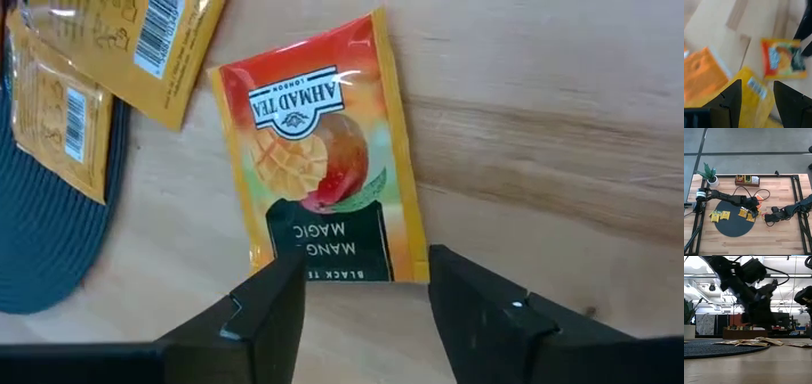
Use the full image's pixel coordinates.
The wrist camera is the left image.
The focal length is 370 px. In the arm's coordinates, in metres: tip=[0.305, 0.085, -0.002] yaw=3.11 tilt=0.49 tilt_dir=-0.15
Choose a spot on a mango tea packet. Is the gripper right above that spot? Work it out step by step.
Mango tea packet: at (322, 165)
Going straight down, the gripper lands at: (378, 259)
Gap right in the picture ≈ -0.020 m
Gap up in the picture ≈ 0.026 m
Picture right, in the arm's axes = (cos(yaw), sin(yaw)) = (cos(3.11), sin(3.11)) = (-1.000, 0.032)
Picture up, in the arm's axes = (-sin(yaw), cos(yaw)) = (-0.032, -1.000)
Move = gap right · picture right + gap up · picture up = -0.020 · (-1.000, 0.032) + 0.026 · (-0.032, -1.000) = (0.019, -0.027) m
New position = tip + move = (0.305, 0.085) + (0.019, -0.027) = (0.324, 0.058) m
Distance to move = √(0.019² + (-0.027)²) = 0.033 m
Lined up (within 0.02 m)? 0.033 ≥ 0.02, so no
